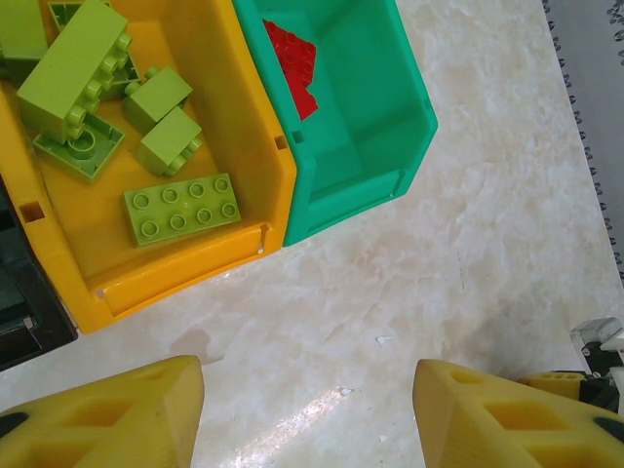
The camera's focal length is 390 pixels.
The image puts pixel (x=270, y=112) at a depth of 0.20 m.
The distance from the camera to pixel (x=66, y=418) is 0.07 m.
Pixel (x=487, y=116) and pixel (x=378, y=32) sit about 0.22 m from each other.
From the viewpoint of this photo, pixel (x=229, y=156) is 0.24 m away.
